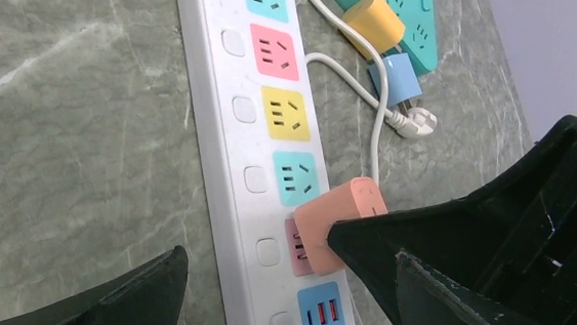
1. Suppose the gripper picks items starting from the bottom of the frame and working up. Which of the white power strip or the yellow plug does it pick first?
the white power strip
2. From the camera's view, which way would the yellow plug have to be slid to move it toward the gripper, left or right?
left
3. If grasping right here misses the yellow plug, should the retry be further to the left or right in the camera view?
right
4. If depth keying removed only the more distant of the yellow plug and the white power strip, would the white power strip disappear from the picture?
no
